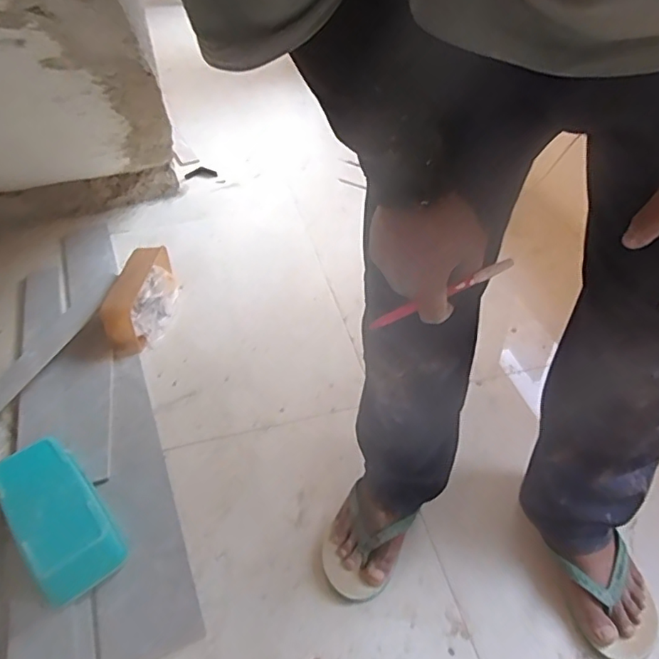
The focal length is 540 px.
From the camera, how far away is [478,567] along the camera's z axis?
2.581 ft

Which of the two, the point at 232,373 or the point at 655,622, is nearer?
the point at 655,622

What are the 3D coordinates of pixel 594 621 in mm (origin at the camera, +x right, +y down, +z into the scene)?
(344, 379, 709)

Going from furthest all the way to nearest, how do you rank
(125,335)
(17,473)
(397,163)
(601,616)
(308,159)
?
1. (308,159)
2. (125,335)
3. (17,473)
4. (601,616)
5. (397,163)

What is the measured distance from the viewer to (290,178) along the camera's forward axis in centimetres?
172.8

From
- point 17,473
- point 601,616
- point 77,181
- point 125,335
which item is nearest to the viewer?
point 601,616

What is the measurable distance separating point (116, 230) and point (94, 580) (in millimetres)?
1058

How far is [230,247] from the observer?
1472 mm

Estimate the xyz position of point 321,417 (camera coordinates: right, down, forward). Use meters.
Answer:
(-0.016, 0.165, 1.016)

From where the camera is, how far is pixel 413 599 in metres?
0.763

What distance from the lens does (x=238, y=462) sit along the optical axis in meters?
0.952

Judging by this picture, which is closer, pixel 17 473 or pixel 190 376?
pixel 17 473

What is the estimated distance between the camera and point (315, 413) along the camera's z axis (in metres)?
1.027

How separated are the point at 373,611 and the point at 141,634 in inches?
12.71

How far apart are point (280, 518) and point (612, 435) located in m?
0.505

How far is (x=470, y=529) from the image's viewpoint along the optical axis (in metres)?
0.826

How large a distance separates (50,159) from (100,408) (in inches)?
23.67

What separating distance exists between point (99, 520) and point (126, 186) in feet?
3.796

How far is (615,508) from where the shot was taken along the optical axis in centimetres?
71.8

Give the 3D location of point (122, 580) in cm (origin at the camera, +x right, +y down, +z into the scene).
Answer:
(-30.7, 37.2, 79.8)

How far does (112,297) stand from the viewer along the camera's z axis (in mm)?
1123

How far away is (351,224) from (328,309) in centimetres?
30.4
